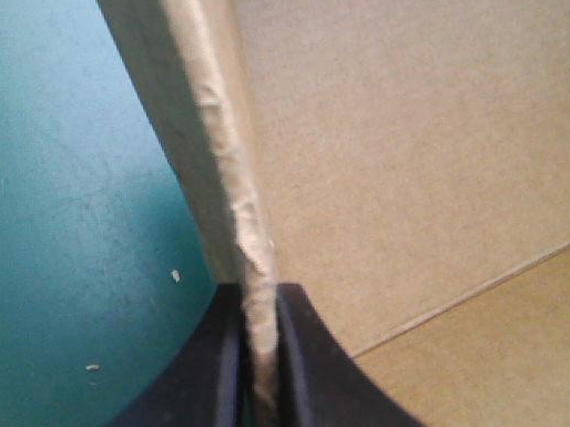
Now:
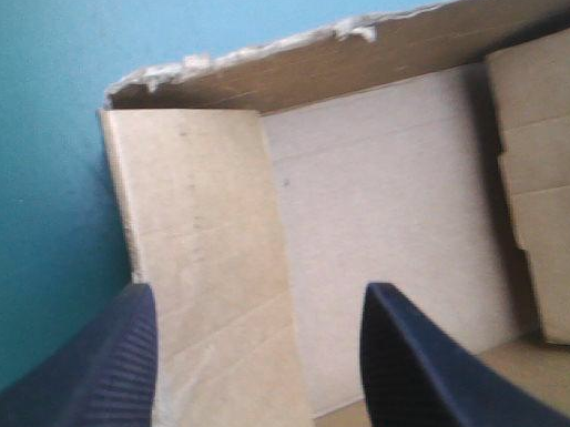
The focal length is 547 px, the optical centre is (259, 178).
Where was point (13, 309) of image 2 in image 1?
[3, 273]
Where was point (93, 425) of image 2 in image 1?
on the gripper
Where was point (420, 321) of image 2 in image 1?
on the gripper
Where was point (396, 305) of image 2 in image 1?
on the gripper
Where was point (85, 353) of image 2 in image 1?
on the gripper
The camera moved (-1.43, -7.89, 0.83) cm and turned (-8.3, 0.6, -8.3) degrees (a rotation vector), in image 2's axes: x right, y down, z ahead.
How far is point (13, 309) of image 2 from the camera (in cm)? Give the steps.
Same point in image 1: (3, 273)
Lens distortion: small
Without the rotation = (3, 273) rotated by (8.3, -0.6, 8.3) degrees = (-7, 155)
Shift in y = 155 - 309 = -154 px
Pixels from centre = 155 - 178 = -23 px
Depth = (focal length · move down - pixels from centre · move ahead) / shift = (547 · (-7.89) - (-23) · 0.83) / (-154) = (-4315.83 - (-19.09)) / (-154) = -4296.74 / (-154) = 27.9 cm
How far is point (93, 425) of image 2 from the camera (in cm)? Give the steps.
Same point in image 1: it moves with the camera, so can't triangulate
Estimated depth ≈ 7.8 cm
